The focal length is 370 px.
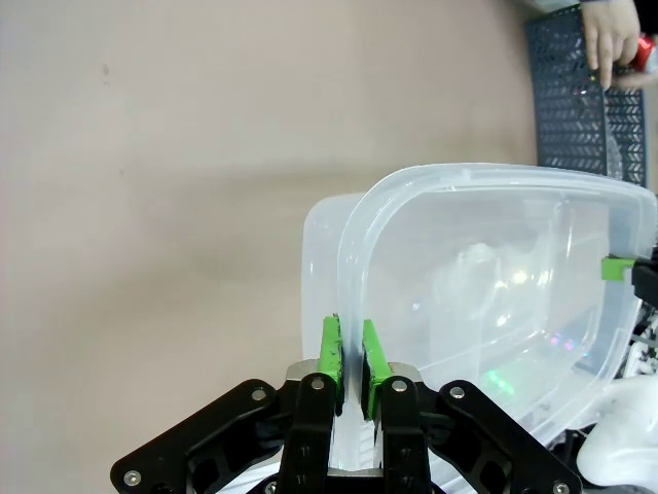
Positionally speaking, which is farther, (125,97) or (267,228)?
(267,228)

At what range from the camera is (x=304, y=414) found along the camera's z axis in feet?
0.300

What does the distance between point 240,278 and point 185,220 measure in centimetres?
7.3

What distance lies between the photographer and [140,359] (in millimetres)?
304

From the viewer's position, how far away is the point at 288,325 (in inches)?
14.31

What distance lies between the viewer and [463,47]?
1.323 ft

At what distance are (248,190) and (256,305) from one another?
10.7cm

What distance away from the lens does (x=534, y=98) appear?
0.474m

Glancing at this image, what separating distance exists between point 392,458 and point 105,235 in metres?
0.290

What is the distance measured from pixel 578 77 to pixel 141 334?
605 mm

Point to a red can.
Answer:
(647,53)

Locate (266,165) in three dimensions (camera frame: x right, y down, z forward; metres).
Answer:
(-0.056, -0.078, 0.326)

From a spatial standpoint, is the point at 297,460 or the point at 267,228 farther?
the point at 267,228

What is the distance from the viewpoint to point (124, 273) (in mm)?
287

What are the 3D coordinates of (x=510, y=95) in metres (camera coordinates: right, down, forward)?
(0.257, -0.223, 0.453)

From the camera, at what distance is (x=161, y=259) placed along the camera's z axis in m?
0.300

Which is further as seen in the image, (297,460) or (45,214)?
(45,214)

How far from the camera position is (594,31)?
0.322 m
